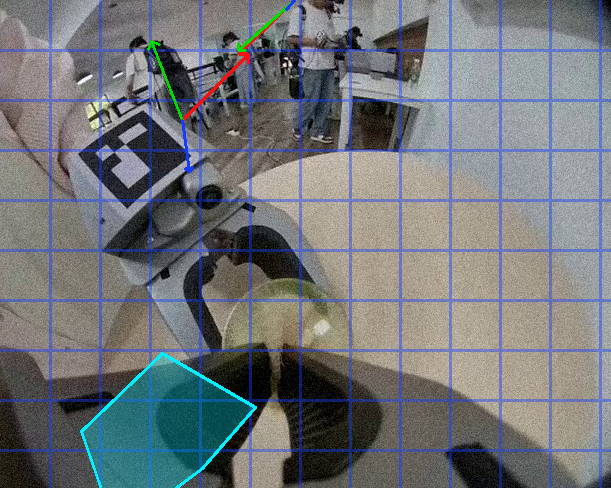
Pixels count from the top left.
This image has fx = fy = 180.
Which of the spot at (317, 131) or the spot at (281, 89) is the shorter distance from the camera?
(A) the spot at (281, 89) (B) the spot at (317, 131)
(B)
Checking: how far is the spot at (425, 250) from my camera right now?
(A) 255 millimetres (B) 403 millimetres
(A)
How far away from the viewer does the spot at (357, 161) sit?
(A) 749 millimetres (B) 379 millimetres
(B)
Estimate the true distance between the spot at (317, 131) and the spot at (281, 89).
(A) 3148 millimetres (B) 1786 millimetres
(A)
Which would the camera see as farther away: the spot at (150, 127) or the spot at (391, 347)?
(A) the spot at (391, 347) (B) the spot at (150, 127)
(A)
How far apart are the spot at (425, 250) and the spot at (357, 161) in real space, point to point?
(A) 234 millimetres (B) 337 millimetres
(A)
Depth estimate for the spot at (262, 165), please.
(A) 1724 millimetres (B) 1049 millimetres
(A)
